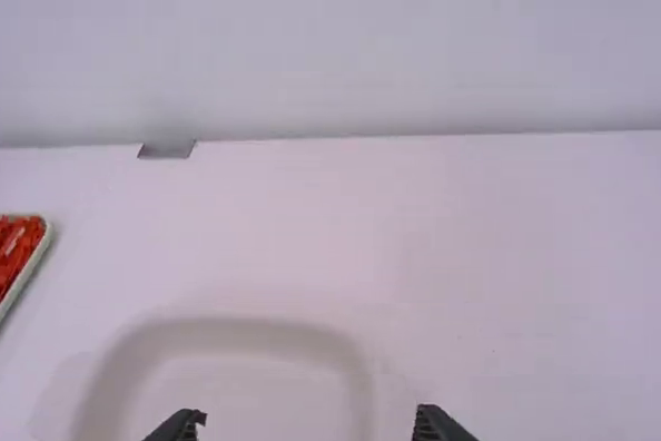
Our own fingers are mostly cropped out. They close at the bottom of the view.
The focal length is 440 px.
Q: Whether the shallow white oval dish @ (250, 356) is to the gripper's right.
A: Nope.
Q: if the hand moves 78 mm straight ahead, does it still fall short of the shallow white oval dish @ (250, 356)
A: Yep.
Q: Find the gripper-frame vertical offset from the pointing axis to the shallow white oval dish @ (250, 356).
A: Down 123 mm.
